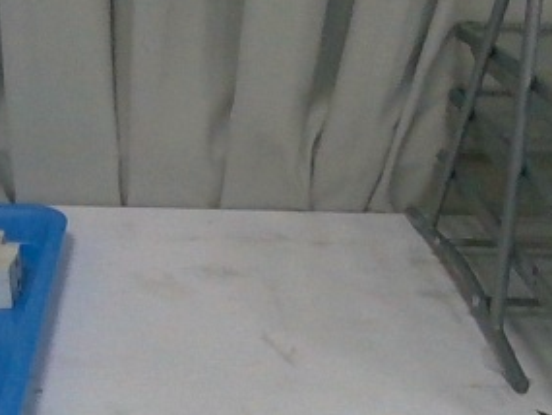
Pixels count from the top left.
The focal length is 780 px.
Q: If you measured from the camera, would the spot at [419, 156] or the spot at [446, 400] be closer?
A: the spot at [446, 400]
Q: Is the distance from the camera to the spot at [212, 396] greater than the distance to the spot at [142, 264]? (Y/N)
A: N
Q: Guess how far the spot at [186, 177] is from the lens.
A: about 73.6 centimetres
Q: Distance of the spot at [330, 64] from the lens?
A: about 70.9 centimetres
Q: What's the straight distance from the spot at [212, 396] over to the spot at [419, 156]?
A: about 34.9 centimetres
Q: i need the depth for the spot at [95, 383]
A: about 50.3 centimetres
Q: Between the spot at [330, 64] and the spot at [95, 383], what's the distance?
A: about 35.8 centimetres
